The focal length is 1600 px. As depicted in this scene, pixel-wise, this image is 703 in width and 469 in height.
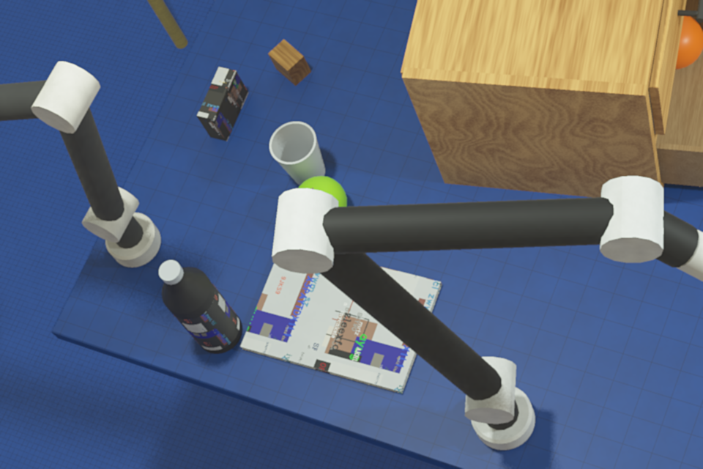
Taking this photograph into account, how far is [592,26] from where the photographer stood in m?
2.039

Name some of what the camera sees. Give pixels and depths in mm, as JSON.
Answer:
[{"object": "box", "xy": [222, 103], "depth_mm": 2415}, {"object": "block", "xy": [289, 62], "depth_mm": 2439}]

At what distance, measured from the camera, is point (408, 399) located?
2.208 metres

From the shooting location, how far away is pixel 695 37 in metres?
2.252

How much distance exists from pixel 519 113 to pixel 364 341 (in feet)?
1.314

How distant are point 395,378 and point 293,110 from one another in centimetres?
48.3

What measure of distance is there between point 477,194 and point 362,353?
11.44 inches

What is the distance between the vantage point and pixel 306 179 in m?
2.361

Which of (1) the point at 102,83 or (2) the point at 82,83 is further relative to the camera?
(1) the point at 102,83

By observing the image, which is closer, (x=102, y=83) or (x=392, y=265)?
(x=392, y=265)

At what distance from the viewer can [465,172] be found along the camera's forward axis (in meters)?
2.290

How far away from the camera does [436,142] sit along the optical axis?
7.292ft

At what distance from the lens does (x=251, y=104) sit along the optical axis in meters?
2.478

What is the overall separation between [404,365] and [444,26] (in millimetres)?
474

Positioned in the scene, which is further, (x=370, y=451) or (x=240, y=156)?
(x=370, y=451)

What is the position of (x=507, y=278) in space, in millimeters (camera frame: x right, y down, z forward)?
(220, 61, 2250)

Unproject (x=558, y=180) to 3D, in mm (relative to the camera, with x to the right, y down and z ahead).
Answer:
(291, -76, 2248)

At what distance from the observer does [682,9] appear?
2.151 m
